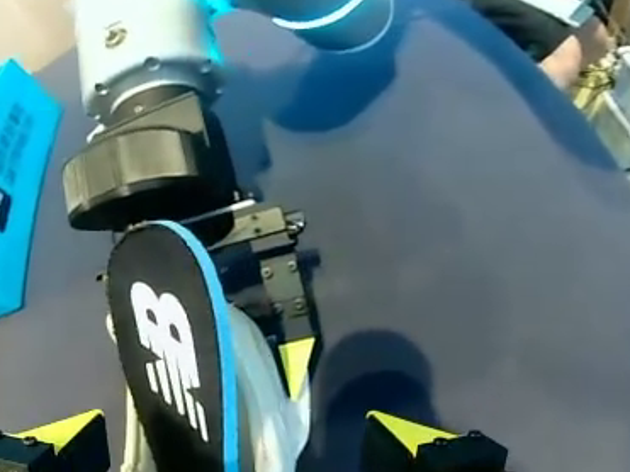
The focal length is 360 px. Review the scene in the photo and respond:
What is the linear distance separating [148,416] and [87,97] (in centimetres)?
18.0

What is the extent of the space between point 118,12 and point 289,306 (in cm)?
20.4

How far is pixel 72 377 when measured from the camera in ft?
0.79

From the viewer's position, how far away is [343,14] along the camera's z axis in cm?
22.7

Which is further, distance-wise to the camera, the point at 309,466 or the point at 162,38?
the point at 309,466

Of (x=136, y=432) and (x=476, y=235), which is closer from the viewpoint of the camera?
(x=136, y=432)

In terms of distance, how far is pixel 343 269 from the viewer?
10.06 inches

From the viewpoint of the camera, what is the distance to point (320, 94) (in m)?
0.35

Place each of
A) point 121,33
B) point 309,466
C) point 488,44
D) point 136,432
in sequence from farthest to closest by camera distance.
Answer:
1. point 488,44
2. point 309,466
3. point 121,33
4. point 136,432

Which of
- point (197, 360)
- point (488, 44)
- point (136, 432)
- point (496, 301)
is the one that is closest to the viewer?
point (197, 360)

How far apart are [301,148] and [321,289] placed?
133 millimetres

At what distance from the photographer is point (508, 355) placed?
0.21 m

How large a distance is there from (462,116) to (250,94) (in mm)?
219

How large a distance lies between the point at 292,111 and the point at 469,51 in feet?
0.75

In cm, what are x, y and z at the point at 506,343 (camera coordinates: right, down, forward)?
(13.4, 6.6, 21.3)

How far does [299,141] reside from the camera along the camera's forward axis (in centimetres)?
32.0

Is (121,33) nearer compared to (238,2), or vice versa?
(121,33)

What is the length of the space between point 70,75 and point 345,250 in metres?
0.63

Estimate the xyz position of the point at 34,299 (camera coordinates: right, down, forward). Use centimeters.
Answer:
(-29.0, 6.0, 28.8)

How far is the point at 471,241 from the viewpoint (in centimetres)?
25.1

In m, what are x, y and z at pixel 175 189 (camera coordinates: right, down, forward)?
(-0.056, -0.020, 0.139)

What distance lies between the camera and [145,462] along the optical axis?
0.13 m

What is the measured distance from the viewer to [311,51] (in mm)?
389
